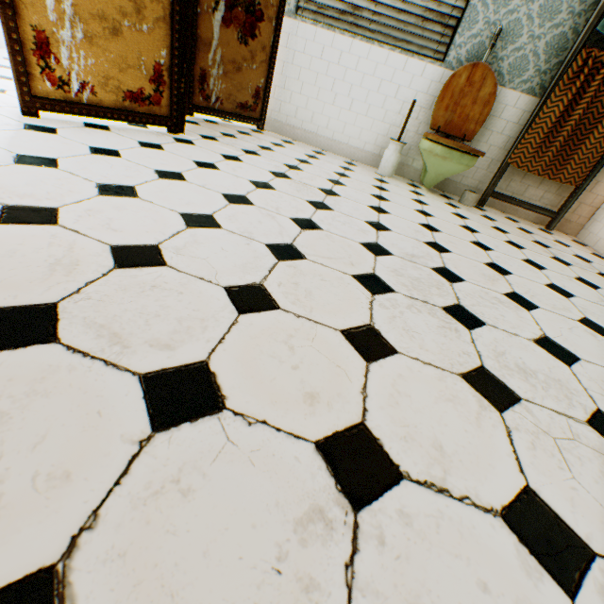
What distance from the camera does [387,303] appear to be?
122 centimetres

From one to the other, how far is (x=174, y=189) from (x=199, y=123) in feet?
7.07

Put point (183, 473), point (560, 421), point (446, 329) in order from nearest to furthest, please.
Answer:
point (183, 473), point (560, 421), point (446, 329)

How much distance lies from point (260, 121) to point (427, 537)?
4368 mm

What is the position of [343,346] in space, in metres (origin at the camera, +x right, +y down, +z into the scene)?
(0.13, 0.14, 0.93)

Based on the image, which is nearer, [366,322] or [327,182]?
[366,322]

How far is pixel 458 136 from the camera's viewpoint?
3438 mm

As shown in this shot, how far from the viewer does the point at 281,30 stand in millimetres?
3492

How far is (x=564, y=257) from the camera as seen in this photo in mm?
2777

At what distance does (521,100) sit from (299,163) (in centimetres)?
262

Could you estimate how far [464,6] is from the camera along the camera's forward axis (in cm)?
308

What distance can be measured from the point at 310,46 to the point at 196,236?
3.56 meters

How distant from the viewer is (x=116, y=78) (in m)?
2.07

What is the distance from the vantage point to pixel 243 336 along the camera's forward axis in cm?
85

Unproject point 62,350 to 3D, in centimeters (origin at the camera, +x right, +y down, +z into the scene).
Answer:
(-53, 11, 67)

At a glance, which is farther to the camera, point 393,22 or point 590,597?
point 393,22

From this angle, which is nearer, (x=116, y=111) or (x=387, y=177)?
(x=116, y=111)

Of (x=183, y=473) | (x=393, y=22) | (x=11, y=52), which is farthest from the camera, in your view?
(x=393, y=22)

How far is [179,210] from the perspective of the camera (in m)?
1.39

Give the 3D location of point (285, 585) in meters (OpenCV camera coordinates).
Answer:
(-0.02, 0.43, 0.45)

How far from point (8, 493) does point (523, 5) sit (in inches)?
190

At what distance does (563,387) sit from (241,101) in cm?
405

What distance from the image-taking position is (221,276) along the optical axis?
105 centimetres
